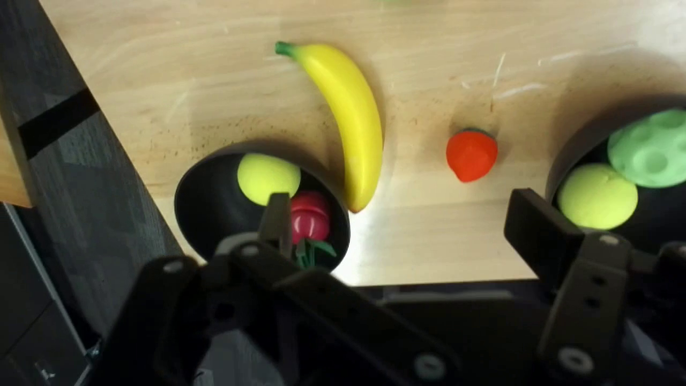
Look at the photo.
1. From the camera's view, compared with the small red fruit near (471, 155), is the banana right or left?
left
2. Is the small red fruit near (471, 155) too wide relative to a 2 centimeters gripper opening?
yep
